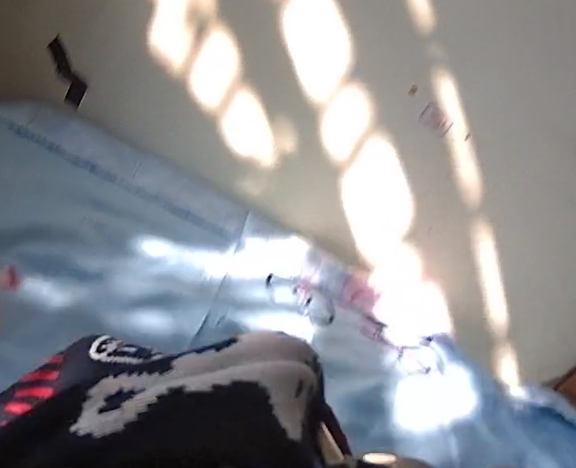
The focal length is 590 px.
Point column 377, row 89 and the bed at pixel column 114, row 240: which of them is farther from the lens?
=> It's point column 377, row 89.
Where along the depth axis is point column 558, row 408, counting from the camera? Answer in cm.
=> The camera is 65.2 cm from point column 558, row 408.
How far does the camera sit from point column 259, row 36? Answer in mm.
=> 559 mm, roughly.
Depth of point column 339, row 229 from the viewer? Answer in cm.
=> Depth: 64.4 cm.
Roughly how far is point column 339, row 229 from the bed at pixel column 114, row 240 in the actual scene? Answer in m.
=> That's roughly 0.272 m.
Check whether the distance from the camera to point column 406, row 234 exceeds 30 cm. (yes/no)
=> yes
